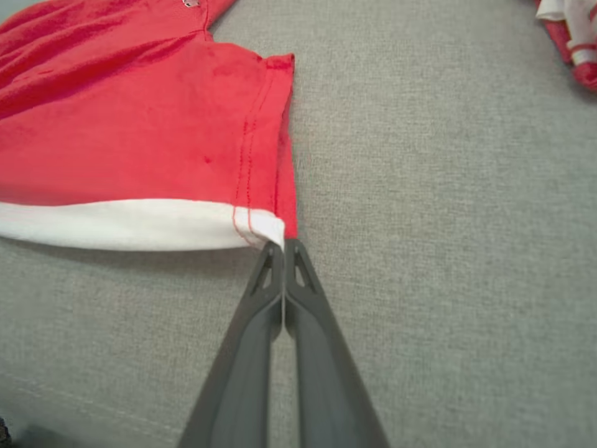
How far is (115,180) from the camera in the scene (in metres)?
0.173

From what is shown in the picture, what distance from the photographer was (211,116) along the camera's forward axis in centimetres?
18.6

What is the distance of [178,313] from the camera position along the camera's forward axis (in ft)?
0.468

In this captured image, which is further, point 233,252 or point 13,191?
point 13,191

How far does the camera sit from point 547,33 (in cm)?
20.1

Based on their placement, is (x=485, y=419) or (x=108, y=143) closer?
(x=485, y=419)

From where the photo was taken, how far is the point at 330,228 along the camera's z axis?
0.492 ft

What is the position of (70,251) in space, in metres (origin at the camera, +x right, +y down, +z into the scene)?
(-0.130, 0.016, 0.163)

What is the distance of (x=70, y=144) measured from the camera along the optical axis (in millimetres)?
193

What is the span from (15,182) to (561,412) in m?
0.297

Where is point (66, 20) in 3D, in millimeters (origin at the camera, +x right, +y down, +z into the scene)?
(-211, -186, 253)

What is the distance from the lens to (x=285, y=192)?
154 millimetres

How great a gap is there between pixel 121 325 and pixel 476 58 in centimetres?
25.2

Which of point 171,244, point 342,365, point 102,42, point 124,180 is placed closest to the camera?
point 342,365

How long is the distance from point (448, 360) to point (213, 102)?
0.607 ft

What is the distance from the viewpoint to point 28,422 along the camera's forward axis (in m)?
0.136
